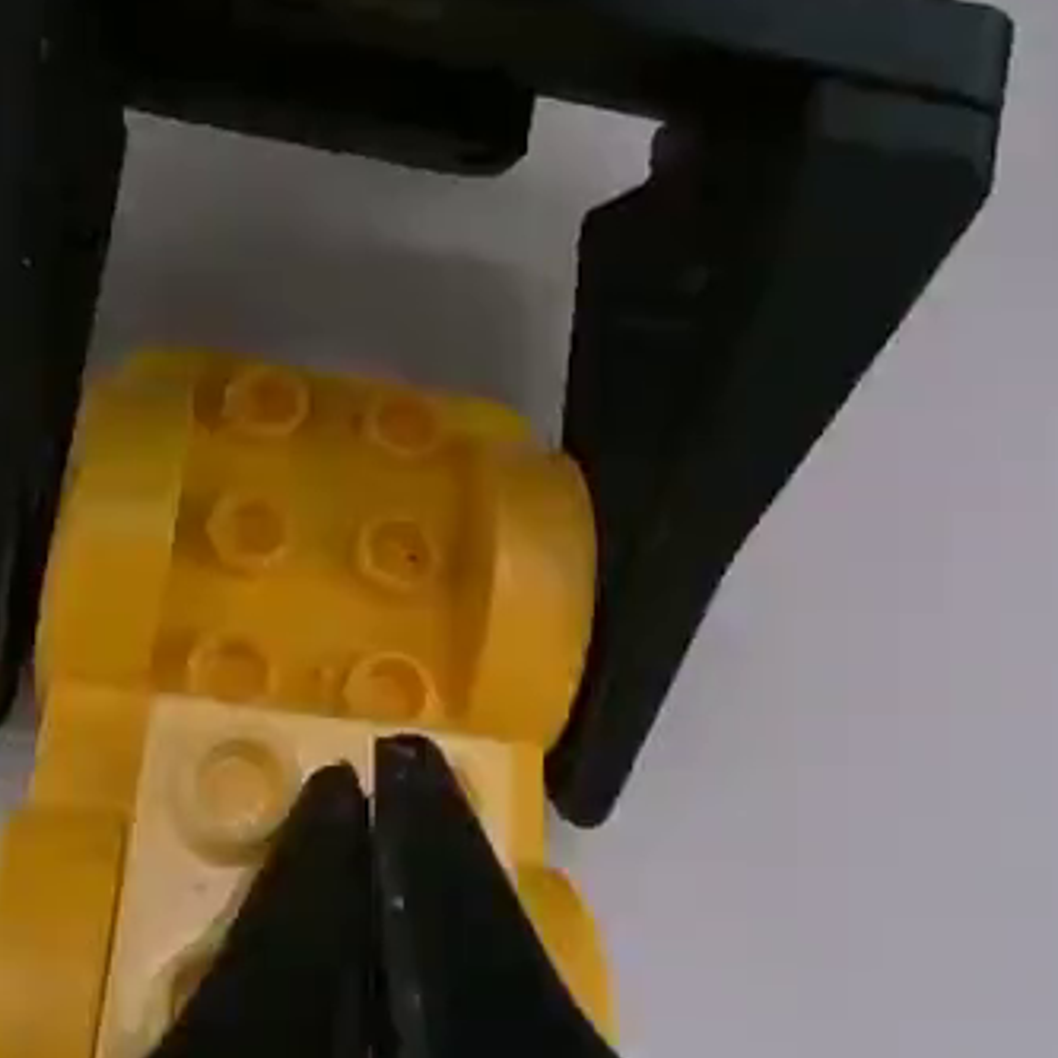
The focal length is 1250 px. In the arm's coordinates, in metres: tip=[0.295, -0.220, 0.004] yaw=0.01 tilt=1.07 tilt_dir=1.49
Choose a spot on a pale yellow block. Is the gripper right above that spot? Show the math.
Pale yellow block: pixel (230, 783)
Where the gripper would land: (303, 936)
Error right in the image ≈ -0.011 m
Error up in the image ≈ 0.005 m
Image right, in the arm's axes = (cos(yaw), sin(yaw)) = (cos(0.01), sin(0.01)) = (1.000, 0.010)
Image up, in the arm's axes = (-sin(yaw), cos(yaw)) = (-0.010, 1.000)
Move = error right * image right + error up * image up = -0.011 * (1.000, 0.010) + 0.005 * (-0.010, 1.000) = (-0.011, 0.005) m
Target = tip + move = (0.295, -0.220) + (-0.011, 0.005) = (0.284, -0.215) m
Length of the move = sqrt((-0.011)^2 + 0.005^2) = 0.012 m
Lined up (within 0.02 m)? 0.012 < 0.02, so yes
